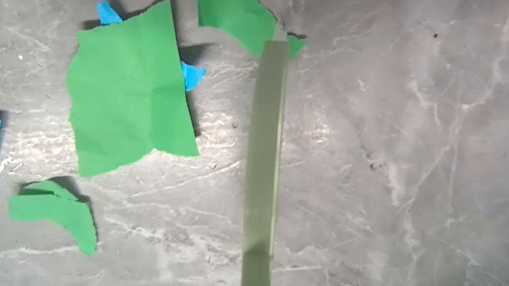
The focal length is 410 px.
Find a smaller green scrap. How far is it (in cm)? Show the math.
Pixel: (43, 200)
Opposite edges: (19, 193), (95, 230)
Apparent span = sqrt((95 - 19)**2 + (230 - 193)**2) = 85 px
True span ~ 4.0 cm
Depth = focal length * true span / apparent span = 410 * 4.0 / 85 = 19.3 cm
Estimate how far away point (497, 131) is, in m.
0.205
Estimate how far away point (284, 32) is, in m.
0.183
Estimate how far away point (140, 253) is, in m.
0.220
